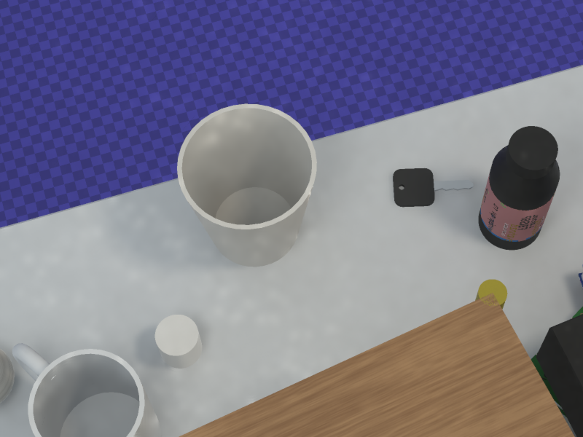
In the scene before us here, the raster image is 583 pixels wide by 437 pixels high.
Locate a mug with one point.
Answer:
[86, 395]

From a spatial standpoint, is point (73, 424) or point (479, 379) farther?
point (73, 424)

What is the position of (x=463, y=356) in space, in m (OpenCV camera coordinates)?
(0.082, 0.066, 0.623)

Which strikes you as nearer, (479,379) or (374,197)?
(479,379)

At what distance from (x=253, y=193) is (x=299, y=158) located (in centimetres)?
7.1

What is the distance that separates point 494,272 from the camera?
0.87 metres

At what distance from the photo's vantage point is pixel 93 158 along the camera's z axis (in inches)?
63.72

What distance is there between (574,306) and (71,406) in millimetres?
336

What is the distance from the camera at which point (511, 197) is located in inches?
31.86

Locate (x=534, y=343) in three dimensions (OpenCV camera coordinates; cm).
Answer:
(16.0, 8.2, 85.2)

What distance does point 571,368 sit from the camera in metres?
0.76

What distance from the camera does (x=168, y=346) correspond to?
0.83m

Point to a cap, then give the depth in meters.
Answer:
(178, 341), 0.830 meters

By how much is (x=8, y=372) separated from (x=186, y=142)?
18.5 centimetres

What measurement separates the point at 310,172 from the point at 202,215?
0.240 feet

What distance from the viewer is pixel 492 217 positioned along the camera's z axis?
848mm

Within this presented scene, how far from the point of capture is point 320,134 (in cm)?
162.4

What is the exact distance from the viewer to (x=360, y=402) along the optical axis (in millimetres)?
615

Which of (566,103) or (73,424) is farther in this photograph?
(566,103)
